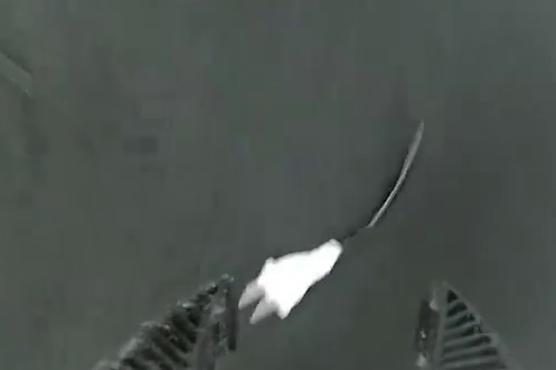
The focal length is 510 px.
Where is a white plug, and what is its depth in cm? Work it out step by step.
Location: (286, 276)
Opposite edges: (270, 258), (306, 292)
Size in the image = √((306 − 270)² + (292 − 258)²) = 50 px
Actual size ≈ 2.7 cm
Depth = focal length × actual size ÷ size in the image = 510 × 2.7 ÷ 50 = 27.5 cm
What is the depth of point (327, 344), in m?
0.276
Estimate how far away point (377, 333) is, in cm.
28.2
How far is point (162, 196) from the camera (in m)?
0.252
